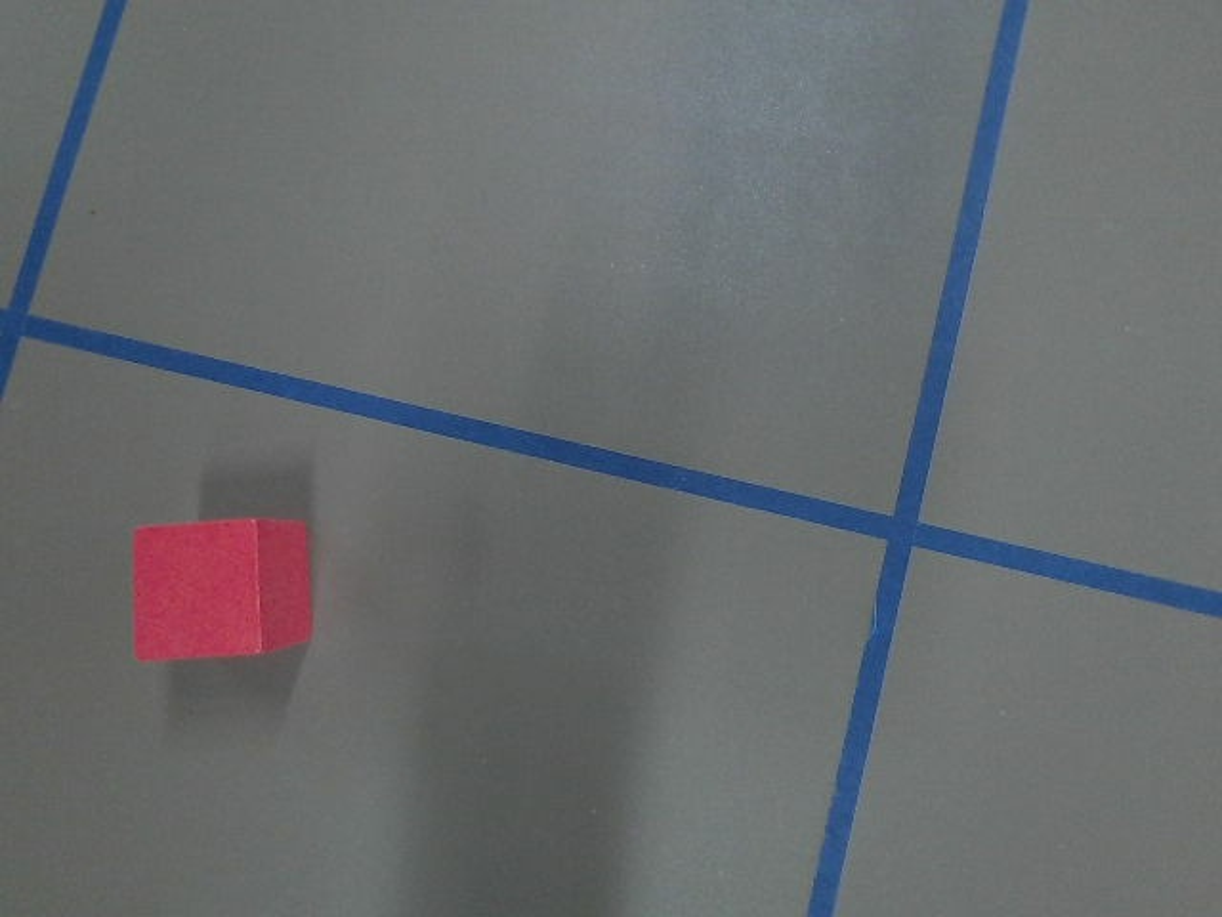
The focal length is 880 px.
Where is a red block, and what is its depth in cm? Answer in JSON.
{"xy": [222, 587], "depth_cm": 32.9}
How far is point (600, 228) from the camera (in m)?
0.39
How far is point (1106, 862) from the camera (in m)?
0.35
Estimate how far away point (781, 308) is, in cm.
37.8
